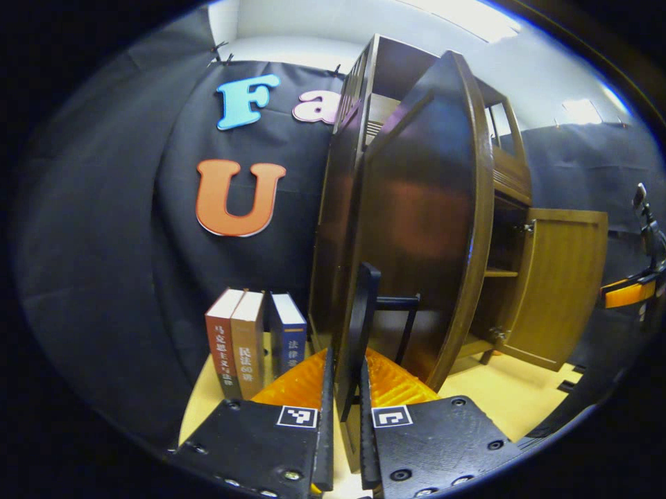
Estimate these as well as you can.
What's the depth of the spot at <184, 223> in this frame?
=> The camera is 61.7 centimeters from the spot at <184, 223>.
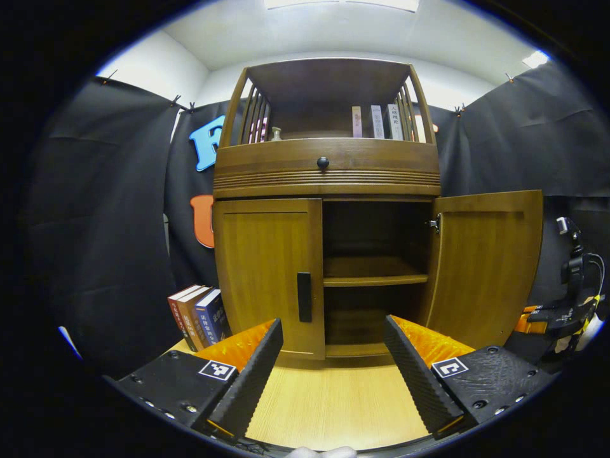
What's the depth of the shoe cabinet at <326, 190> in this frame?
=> The camera is 42.0 centimeters from the shoe cabinet at <326, 190>.
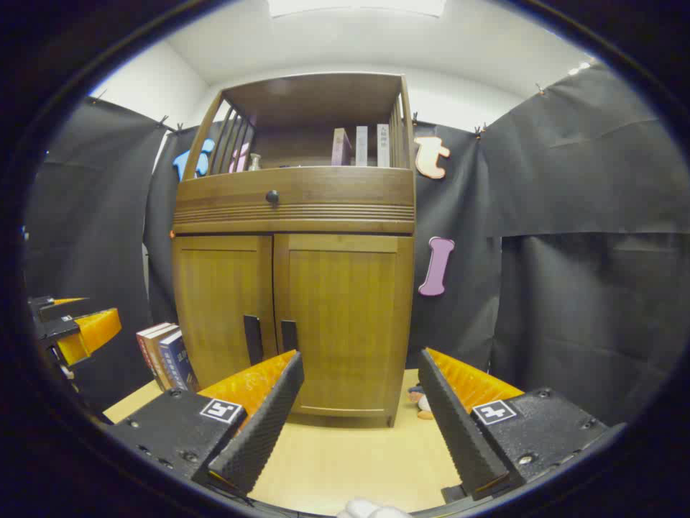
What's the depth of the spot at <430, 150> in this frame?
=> The camera is 96.8 centimeters from the spot at <430, 150>.
